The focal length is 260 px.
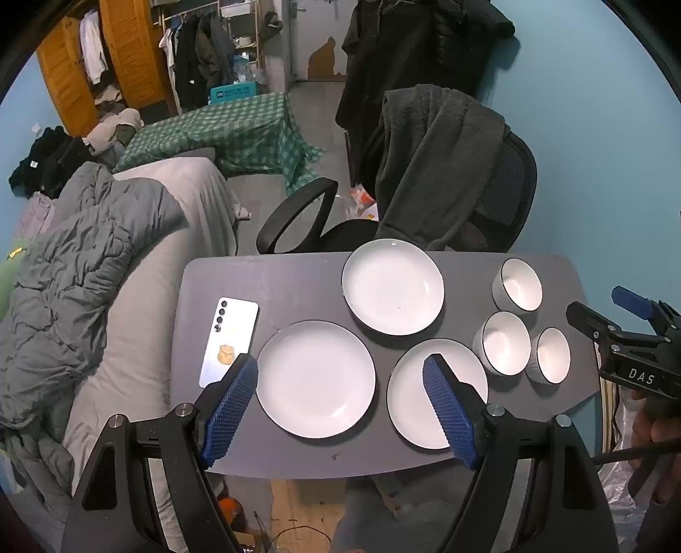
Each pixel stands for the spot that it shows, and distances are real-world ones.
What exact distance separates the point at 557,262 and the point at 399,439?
0.58 meters

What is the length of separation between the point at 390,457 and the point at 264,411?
0.654 feet

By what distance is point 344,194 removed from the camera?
4.714 feet

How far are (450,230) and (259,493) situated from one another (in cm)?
114.7

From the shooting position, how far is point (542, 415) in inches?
13.73

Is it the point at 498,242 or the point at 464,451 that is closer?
the point at 464,451

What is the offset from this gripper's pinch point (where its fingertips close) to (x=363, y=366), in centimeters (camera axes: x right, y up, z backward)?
(3.5, -8.0, -23.0)

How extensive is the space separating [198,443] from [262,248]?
0.52 meters

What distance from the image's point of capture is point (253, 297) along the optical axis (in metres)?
0.42

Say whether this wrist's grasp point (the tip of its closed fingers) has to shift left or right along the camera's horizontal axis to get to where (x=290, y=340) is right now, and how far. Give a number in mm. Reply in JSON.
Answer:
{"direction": "left", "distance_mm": 73}

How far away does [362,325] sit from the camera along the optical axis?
0.41 meters

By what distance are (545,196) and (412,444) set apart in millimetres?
769

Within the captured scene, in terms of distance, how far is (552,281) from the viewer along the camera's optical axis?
0.48 meters

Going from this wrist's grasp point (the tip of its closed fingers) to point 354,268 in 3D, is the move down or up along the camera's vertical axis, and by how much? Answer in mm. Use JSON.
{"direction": "up", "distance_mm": 64}

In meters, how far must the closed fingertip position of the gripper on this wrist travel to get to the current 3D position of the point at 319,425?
0.26

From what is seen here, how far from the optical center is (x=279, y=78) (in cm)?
175.5

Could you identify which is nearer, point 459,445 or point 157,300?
point 459,445

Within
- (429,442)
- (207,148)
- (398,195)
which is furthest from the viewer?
(207,148)

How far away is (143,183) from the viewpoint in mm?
747

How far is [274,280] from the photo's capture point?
438 millimetres

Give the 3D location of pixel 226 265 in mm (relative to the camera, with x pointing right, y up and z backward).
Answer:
(-205, 37, -443)

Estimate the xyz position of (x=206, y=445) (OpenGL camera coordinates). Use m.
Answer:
(-0.042, -0.050, -0.063)

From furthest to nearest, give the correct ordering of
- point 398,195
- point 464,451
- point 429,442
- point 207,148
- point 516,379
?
point 207,148 → point 398,195 → point 516,379 → point 429,442 → point 464,451

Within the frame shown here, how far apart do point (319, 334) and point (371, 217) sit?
0.82m

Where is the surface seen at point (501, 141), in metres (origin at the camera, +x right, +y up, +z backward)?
(0.347, 0.309, -0.417)

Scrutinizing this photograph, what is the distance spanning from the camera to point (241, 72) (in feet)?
4.21

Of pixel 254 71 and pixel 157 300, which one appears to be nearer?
pixel 157 300
